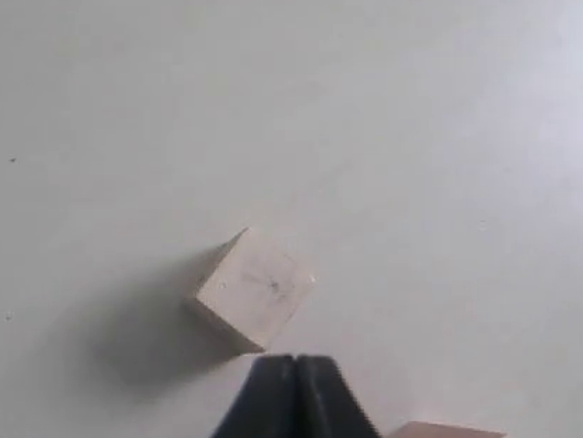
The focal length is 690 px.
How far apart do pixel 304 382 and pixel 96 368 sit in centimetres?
22.6

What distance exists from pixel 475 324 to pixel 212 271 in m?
0.155

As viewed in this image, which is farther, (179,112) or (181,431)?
(179,112)

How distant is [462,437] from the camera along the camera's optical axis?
29.8 cm

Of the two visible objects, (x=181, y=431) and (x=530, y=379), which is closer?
(x=181, y=431)

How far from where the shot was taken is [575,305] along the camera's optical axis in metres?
0.398

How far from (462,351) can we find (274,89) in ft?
0.559

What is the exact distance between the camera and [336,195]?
1.198ft

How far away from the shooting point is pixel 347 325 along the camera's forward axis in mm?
350

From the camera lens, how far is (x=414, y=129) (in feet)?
1.281

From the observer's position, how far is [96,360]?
12.14 inches

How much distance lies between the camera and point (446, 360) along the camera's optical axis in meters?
0.364

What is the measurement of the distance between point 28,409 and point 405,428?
17.6cm

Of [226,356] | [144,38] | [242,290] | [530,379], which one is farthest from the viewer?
[530,379]

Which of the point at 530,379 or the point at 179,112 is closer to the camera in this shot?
the point at 179,112

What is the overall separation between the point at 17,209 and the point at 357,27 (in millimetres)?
207

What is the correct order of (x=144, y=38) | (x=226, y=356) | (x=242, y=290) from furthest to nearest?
(x=144, y=38) → (x=226, y=356) → (x=242, y=290)

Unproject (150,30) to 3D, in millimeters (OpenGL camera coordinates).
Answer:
(-71, 95, -352)

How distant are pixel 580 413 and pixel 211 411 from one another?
0.678 feet

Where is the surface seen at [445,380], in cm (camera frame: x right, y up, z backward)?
(8.0, -8.4, -36.1)

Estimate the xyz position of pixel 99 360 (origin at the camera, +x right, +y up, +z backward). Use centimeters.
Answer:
(-8.5, -6.3, -30.9)

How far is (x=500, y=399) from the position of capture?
369 millimetres

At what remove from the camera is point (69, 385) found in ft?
0.992
